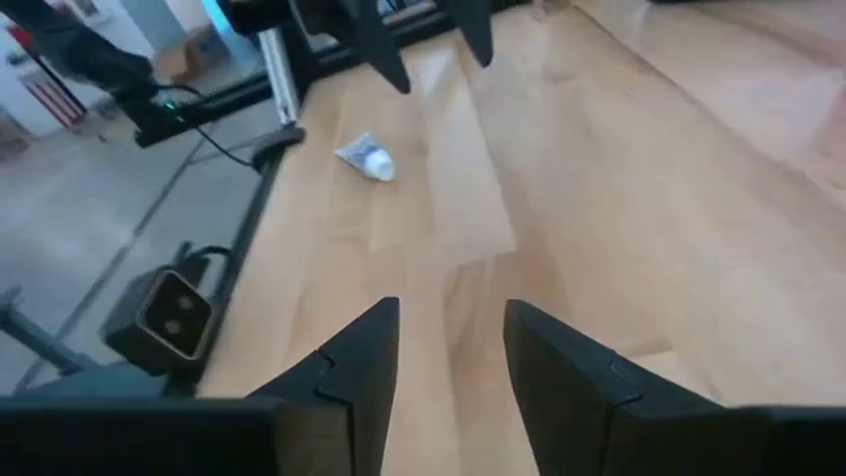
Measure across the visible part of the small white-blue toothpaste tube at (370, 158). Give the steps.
True size ~ 2.7 cm
Opposite edges: (358, 170), (383, 146)
Size in pixels = sqrt((383 - 358)**2 + (170 - 146)**2) = 35 px
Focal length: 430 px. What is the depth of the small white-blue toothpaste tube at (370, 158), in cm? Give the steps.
Depth = focal length * true size / size in pixels = 430 * 2.7 / 35 = 33.2 cm
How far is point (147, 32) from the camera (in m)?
3.96
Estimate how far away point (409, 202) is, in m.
0.30
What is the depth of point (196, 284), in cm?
27.2
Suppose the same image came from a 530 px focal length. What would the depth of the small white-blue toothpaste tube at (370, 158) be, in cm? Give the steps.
Depth = focal length * true size / size in pixels = 530 * 2.7 / 35 = 40.9 cm
